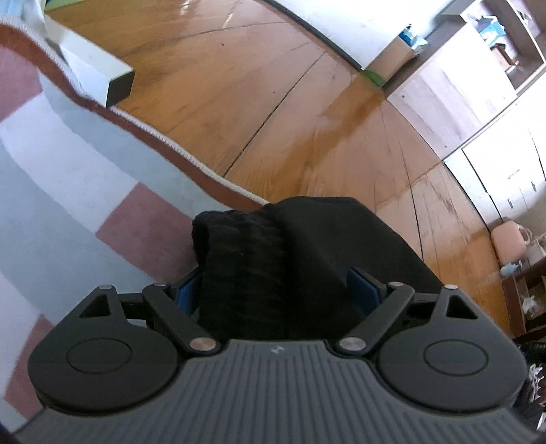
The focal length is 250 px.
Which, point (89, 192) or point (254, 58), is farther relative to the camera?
point (254, 58)

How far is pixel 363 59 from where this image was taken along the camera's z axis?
3.228 ft

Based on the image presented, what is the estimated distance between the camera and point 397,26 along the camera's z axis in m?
0.806

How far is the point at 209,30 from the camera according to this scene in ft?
1.323

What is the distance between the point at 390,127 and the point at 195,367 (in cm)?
85.3

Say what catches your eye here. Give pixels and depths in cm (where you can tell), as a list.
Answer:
- black garment (307, 246)
- wooden floor (273, 102): 36.6 cm
- striped rug (68, 191): 13.8 cm
- white box (99, 73): 14.3 cm

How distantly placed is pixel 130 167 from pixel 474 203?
1.682m

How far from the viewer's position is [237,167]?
0.253 meters

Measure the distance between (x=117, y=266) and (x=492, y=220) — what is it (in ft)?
6.204

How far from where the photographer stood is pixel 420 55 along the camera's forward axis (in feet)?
2.936

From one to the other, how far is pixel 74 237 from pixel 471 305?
0.214m

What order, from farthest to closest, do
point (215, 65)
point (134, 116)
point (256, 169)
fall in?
point (215, 65) > point (256, 169) > point (134, 116)

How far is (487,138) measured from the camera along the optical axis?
0.929 meters

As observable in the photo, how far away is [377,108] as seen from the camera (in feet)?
2.519

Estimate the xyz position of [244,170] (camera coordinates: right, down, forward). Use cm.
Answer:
(-3.2, -4.7, 25.6)

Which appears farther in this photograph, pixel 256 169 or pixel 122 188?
pixel 256 169

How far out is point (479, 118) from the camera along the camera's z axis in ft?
2.900

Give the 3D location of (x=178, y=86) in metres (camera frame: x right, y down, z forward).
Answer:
(-0.120, -0.160, 0.266)
